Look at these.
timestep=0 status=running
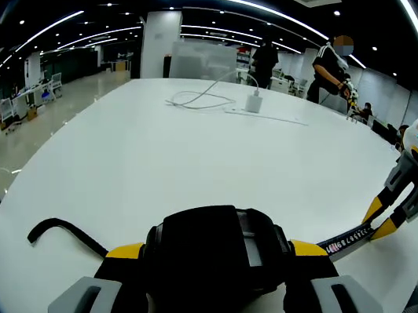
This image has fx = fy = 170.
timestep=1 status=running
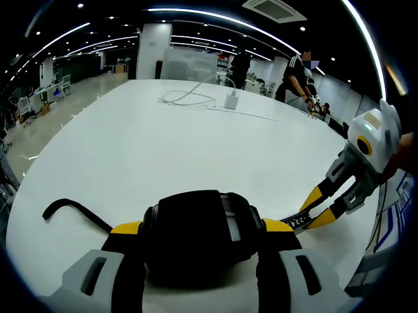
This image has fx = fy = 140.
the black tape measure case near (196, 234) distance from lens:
6.6 cm
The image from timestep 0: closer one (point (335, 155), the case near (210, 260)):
the case near (210, 260)
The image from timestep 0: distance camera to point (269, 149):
31.3 cm
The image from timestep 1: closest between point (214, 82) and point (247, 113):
point (247, 113)
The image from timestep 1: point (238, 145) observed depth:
29.7 cm
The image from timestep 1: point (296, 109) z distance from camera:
113.9 cm
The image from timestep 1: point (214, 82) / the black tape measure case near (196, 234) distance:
123.2 cm
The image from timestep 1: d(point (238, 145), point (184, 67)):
97.8 cm
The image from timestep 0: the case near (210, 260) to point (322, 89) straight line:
158.9 cm
